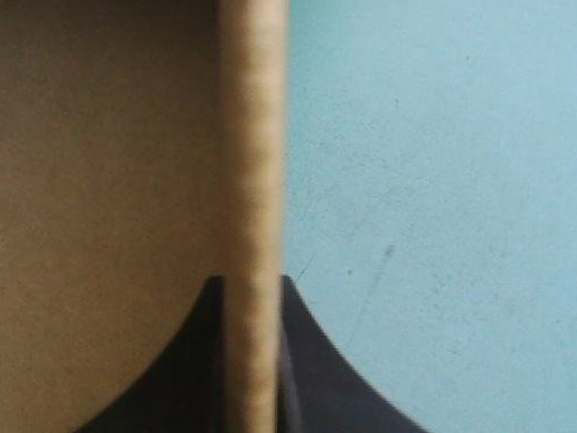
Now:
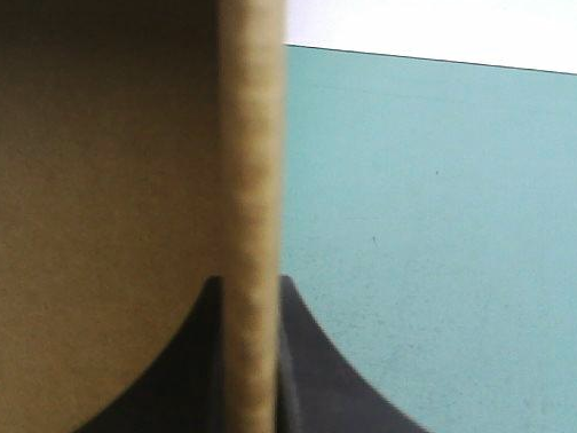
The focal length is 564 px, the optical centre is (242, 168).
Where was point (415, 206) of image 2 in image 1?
[438, 80]
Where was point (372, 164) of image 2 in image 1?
[409, 38]
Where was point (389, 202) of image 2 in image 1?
[417, 72]
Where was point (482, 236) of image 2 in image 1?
[492, 115]
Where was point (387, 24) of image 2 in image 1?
out of view
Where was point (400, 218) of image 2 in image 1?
[423, 87]
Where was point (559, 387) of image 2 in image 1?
[523, 241]
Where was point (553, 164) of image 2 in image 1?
[573, 68]
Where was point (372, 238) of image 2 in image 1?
[394, 99]
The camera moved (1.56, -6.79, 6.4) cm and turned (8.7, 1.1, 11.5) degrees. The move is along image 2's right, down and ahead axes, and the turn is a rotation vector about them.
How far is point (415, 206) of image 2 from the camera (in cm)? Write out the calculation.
Same point in image 1: (438, 80)
Lens distortion: small
With the camera's turn undone = (438, 80) rotated by (-8.7, -1.1, -11.5) degrees = (410, 131)
Shift in y = 131 - 206 = -75 px
Pixels from centre = 131 - 168 = -37 px
Depth = (focal length · move down - pixels from centre · move ahead) / shift = (564 · (-6.79) - (-37) · 6.4) / (-75) = (-3829.56 - (-236.8)) / (-75) = -3592.76 / (-75) = 47.9 cm
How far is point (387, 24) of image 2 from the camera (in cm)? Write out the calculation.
Same point in image 1: out of view, so can't triangulate
Depth by eye ≈ 59.2 cm
